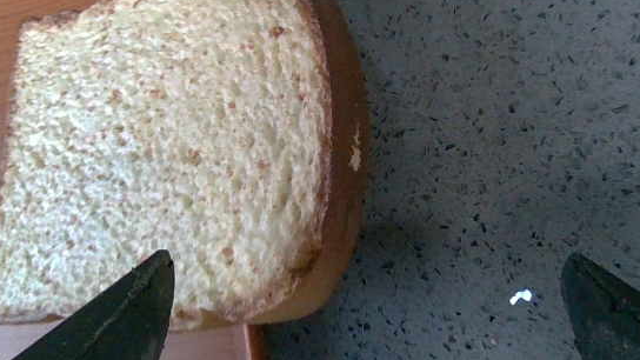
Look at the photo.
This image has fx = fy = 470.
tool tip to the slice along axis (centimeters)	4.7
planar gripper move to the slice (centimeters)	4.8 to the left, 1.3 up
